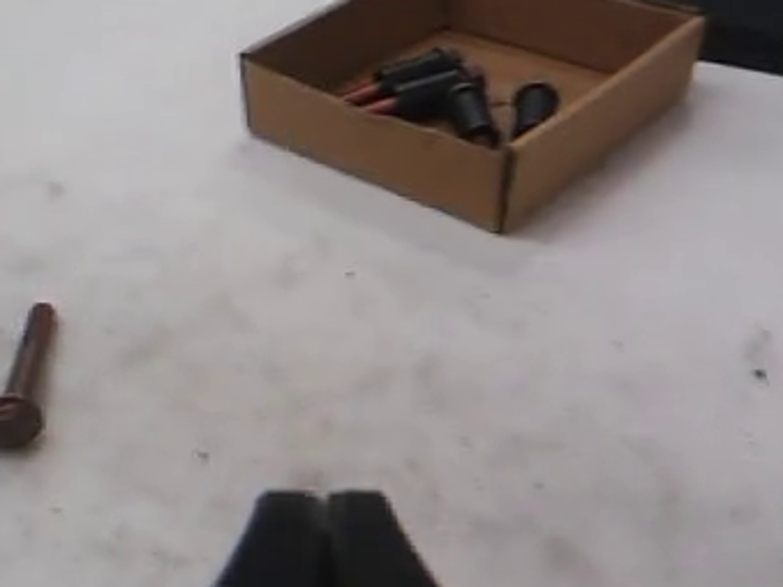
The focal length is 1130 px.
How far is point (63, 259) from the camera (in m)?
0.46
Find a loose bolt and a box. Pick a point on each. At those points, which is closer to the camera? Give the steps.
Loose bolt: at (19, 363), depth: about 39.4 cm
Box: at (370, 130), depth: about 48.0 cm
Comparison: 39.4 < 48.0
Closer: loose bolt
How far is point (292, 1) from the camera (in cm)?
66.7
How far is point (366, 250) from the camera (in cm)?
45.5
